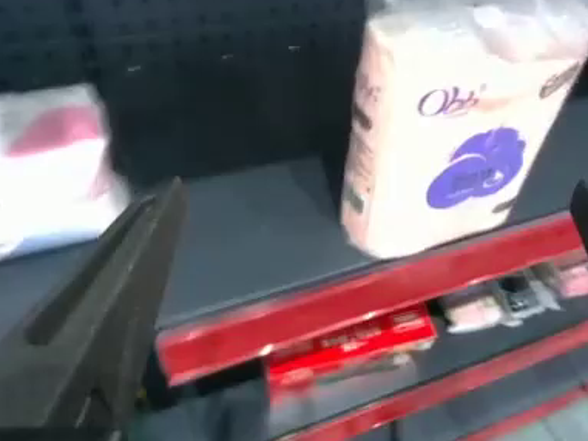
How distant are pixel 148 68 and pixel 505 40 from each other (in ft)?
1.228

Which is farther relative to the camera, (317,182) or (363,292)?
(317,182)

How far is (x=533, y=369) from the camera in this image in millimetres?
1188

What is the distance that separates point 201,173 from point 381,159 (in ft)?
0.622

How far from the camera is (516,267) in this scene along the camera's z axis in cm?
45.3

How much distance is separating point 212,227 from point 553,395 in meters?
1.095

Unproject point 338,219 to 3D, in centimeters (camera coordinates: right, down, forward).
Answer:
(4.0, -0.1, 43.6)

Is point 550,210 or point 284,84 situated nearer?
point 550,210

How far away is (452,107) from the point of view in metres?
0.300

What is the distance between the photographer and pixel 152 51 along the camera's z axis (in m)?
0.522

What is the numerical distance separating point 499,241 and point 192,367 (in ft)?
0.909

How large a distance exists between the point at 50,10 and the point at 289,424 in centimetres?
57.7

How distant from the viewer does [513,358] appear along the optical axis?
819 millimetres

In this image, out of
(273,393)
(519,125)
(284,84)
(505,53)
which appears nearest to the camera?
(505,53)

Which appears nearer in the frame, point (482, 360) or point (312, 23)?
point (312, 23)

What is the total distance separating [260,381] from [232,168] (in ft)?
1.322

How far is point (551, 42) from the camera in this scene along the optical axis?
0.289 meters

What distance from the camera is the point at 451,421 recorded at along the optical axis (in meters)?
1.103

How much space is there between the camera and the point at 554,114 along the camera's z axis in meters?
0.347

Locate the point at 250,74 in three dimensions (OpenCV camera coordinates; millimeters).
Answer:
(-45, -159, 553)

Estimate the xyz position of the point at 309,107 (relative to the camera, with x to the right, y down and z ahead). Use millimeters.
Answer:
(18, -118, 525)

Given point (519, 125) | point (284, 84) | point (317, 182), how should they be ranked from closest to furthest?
point (519, 125)
point (317, 182)
point (284, 84)

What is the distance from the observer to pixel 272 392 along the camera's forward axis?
2.215ft
